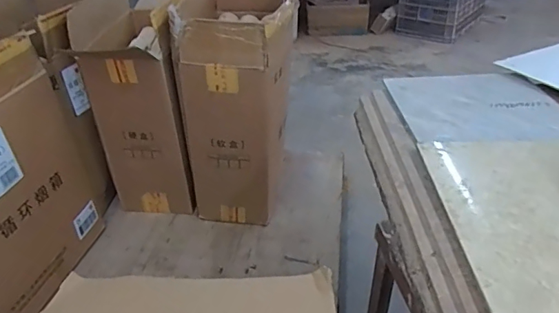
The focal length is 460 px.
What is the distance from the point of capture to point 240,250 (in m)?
1.356

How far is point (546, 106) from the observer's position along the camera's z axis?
2.842ft

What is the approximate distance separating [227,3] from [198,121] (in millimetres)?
440

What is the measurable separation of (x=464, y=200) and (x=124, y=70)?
90.8 centimetres

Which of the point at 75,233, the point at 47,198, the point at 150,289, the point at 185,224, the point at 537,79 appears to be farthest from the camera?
the point at 185,224

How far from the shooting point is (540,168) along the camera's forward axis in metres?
0.701

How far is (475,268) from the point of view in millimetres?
556

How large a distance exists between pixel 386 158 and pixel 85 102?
949 millimetres

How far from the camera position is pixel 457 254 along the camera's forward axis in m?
0.585

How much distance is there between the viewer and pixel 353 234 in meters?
1.487

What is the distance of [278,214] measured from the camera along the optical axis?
1.484m

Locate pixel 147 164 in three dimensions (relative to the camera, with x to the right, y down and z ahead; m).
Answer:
(-0.404, 0.024, 1.372)

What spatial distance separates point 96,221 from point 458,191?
110.6 centimetres

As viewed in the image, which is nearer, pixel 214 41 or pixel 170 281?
pixel 170 281

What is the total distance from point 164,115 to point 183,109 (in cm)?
6.1

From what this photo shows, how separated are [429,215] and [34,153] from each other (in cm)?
94.1

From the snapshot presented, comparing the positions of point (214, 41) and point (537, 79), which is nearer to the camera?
point (537, 79)

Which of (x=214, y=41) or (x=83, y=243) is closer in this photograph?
(x=214, y=41)

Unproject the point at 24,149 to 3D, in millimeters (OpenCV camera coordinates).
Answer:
(-621, -17, 1081)

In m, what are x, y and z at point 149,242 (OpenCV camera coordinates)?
(-0.399, 0.263, 1.394)

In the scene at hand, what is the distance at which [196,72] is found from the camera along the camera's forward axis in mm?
1179

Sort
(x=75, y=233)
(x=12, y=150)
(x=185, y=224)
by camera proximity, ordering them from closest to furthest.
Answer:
(x=12, y=150)
(x=75, y=233)
(x=185, y=224)

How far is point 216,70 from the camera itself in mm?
1167
